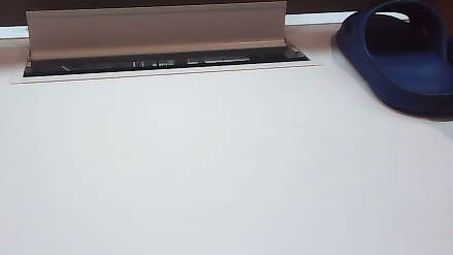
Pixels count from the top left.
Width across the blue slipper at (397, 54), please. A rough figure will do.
10cm
